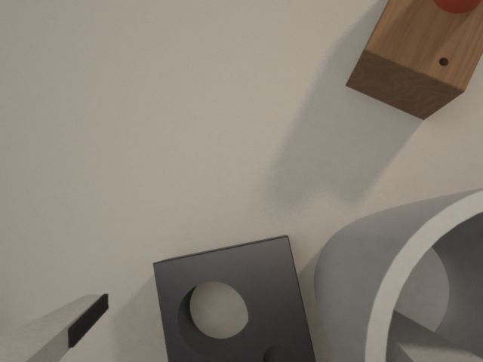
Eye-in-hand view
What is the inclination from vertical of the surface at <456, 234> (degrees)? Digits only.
3

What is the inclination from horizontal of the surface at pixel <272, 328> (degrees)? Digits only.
0

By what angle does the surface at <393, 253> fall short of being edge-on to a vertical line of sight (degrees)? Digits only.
1

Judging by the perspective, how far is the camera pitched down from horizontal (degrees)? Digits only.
81

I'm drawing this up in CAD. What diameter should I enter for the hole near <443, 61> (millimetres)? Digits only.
4

